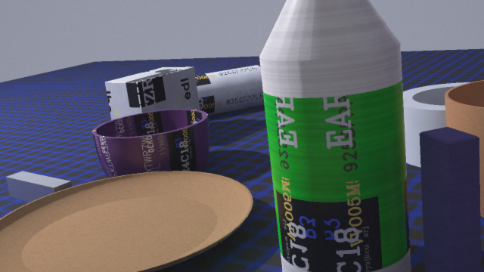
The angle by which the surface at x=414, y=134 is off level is 90°.
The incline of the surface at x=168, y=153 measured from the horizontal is 85°.
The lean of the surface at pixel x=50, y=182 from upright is 89°.
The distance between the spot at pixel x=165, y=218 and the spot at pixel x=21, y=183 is 159 millimetres.
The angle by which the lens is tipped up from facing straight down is 76°.
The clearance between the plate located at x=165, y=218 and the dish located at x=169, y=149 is 7 millimetres.
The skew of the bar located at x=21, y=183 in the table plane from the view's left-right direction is 39°.
